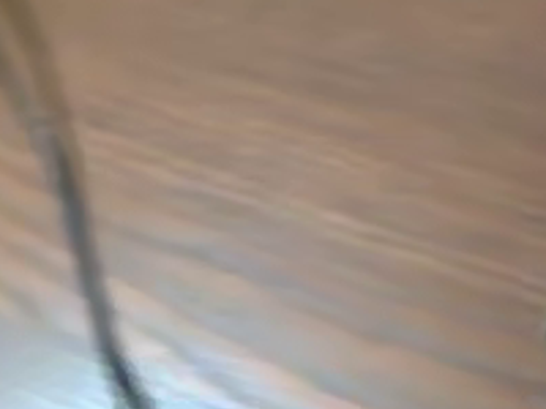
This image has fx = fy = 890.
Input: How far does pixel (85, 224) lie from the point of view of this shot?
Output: Its depth is about 0.379 m.
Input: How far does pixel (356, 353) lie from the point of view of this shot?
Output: Its depth is about 0.356 m.
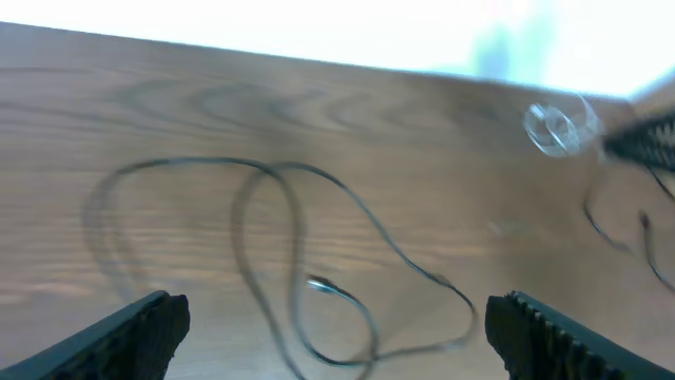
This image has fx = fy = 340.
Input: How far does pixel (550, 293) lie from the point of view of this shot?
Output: Its depth is about 0.563 m.
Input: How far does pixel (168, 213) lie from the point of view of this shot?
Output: Its depth is about 0.419 m.
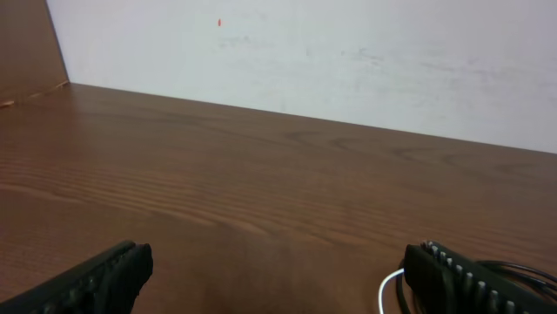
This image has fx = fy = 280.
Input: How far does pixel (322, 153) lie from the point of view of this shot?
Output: Its depth is about 0.492 m.
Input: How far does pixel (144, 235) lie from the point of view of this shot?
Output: Its depth is about 0.302 m.
